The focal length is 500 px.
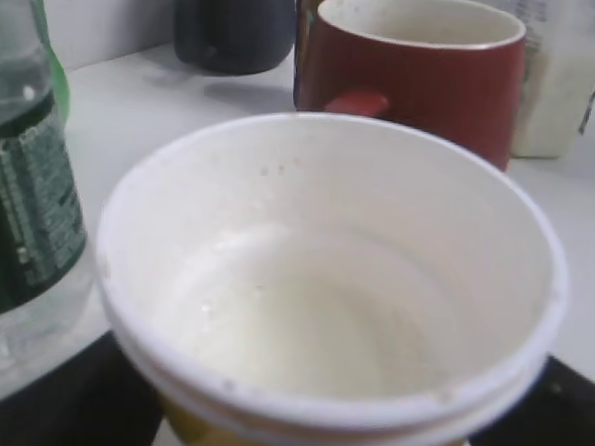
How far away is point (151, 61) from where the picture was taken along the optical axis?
1.232ft

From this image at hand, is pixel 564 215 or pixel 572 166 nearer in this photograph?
pixel 564 215

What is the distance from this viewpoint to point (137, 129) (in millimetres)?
282

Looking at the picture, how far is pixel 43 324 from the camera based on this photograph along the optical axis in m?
0.144

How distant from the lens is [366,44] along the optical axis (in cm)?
16.1

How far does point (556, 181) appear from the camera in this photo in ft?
0.810

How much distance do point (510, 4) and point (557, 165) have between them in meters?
0.087

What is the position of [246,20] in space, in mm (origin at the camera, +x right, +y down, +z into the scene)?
(-34, -134, 326)

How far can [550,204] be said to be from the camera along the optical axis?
229 millimetres

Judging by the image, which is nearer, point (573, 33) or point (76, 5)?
point (573, 33)

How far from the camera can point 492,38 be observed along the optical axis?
0.195 m

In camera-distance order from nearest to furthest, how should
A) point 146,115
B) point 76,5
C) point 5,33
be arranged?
1. point 5,33
2. point 146,115
3. point 76,5

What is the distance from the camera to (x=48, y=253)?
0.137 meters

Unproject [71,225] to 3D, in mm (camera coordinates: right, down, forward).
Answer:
(-66, 1, 146)

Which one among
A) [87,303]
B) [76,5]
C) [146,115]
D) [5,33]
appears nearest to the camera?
[5,33]

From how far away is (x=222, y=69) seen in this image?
34.9 cm

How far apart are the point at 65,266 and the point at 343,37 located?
11.4cm

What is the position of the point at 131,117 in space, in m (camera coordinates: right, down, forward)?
(-0.099, -0.063, 0.295)

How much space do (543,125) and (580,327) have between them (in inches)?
5.16

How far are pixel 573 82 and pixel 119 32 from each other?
309mm

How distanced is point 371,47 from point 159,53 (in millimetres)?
275

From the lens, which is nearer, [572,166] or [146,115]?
[572,166]

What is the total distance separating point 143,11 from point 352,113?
297 millimetres
